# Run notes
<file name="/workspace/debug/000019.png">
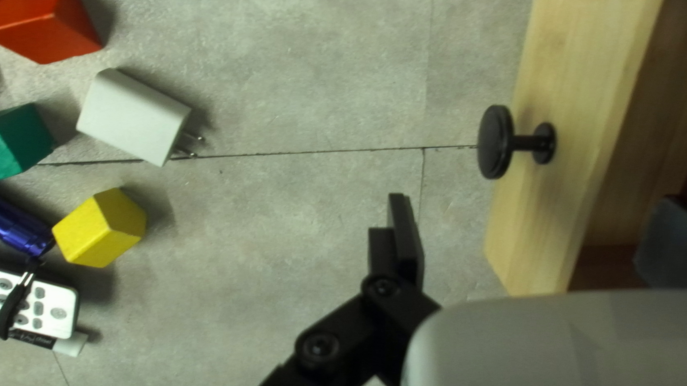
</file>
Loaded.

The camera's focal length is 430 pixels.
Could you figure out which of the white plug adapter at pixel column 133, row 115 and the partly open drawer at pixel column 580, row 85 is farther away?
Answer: The white plug adapter is the farther one.
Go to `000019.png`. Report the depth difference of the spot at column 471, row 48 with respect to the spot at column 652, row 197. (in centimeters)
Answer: The gap is 4.9cm.
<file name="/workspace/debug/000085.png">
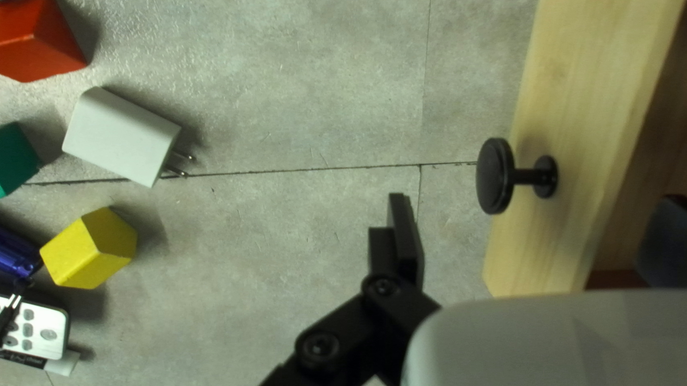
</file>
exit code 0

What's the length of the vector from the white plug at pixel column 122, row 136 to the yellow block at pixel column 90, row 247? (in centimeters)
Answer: roughly 7.4cm
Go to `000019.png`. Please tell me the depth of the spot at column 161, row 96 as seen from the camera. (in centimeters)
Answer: 26.4cm or so.
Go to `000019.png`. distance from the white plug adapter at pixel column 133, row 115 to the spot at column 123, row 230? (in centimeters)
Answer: 7.7cm
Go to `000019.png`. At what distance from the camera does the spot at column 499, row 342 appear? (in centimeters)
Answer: Looks like 7.2cm.
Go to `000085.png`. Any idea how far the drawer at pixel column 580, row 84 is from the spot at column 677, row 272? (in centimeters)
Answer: About 6.8cm, straight-line.
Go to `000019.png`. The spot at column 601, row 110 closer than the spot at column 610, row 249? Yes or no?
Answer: yes
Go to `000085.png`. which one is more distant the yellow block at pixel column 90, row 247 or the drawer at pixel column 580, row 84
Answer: The yellow block, I'd say.
